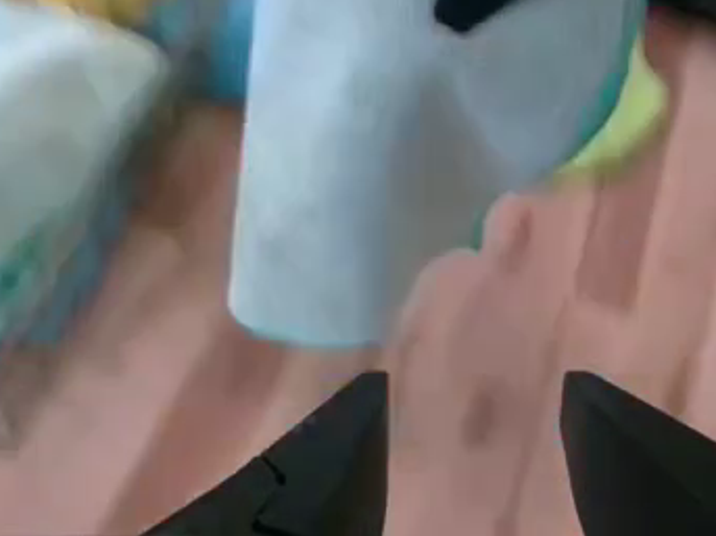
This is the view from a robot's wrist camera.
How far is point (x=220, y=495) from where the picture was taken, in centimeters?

around 6.6 cm

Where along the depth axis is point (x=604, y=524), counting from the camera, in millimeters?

around 85 mm

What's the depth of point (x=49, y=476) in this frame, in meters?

around 0.331 m

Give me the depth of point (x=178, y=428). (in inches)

around 13.7 in

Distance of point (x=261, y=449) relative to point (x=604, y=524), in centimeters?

around 28.1 cm

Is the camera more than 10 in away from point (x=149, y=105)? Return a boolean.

true

